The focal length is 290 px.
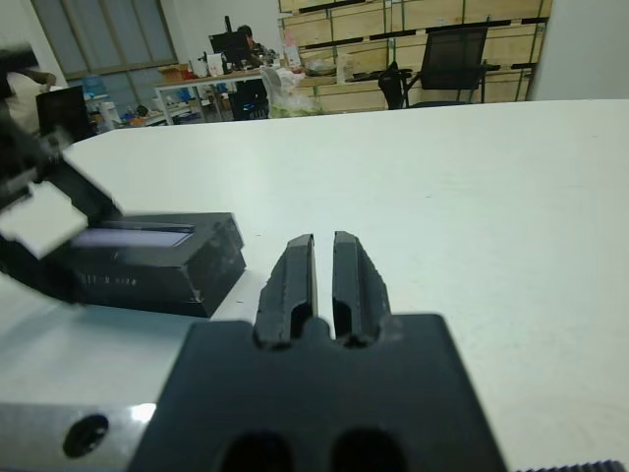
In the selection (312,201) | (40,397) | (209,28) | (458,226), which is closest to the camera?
(40,397)

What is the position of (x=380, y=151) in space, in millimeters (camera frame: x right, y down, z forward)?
(74, -132, 385)

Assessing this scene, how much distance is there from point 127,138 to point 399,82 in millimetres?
1949

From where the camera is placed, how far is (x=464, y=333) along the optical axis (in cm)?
14.2

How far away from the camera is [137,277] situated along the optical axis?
15.9 centimetres

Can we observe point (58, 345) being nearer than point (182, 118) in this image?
Yes

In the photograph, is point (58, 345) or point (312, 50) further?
point (312, 50)

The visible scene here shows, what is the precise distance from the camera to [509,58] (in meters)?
2.06

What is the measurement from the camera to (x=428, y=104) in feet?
6.79

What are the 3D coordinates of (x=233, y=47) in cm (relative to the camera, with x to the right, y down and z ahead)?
(-104.1, -233.3, 331.0)

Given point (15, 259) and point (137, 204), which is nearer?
point (15, 259)

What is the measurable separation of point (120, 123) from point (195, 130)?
3.48 meters

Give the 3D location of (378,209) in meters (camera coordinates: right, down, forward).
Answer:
(0.047, -0.037, 0.255)

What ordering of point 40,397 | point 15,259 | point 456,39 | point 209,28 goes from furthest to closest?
point 209,28 → point 456,39 → point 15,259 → point 40,397

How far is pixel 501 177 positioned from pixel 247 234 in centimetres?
24.5

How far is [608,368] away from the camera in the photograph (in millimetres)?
119

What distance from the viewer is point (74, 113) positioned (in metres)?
1.75

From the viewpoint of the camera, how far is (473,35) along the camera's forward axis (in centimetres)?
189.0

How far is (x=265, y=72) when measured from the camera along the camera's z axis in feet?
7.82

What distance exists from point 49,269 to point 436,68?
2498 millimetres

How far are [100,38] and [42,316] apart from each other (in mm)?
5163

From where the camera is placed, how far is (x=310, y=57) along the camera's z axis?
2.75 m

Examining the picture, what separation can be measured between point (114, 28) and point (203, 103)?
1390mm
